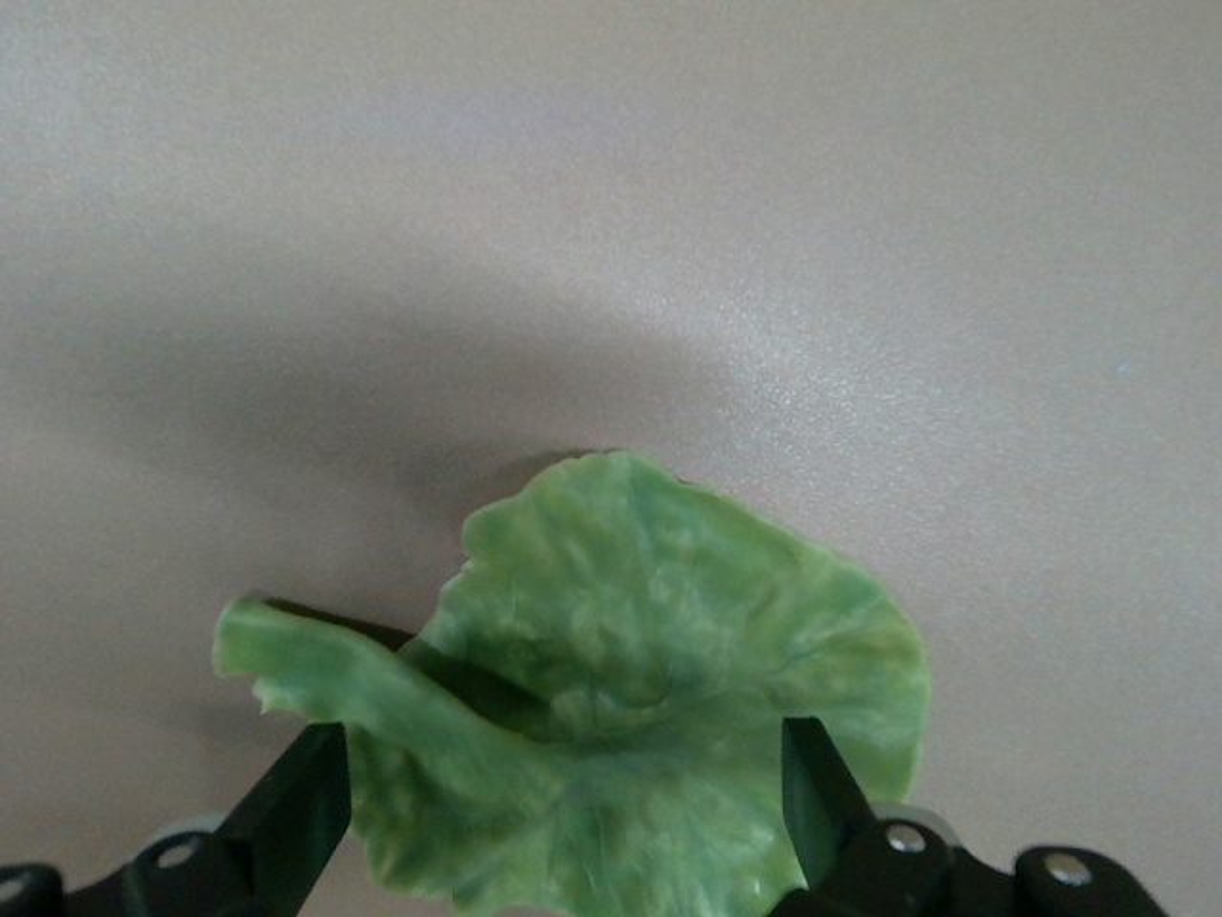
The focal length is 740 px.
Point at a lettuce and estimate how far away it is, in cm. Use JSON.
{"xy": [566, 749], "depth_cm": 15.2}
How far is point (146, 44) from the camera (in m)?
0.146
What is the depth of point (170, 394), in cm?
15.3
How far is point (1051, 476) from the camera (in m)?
0.156
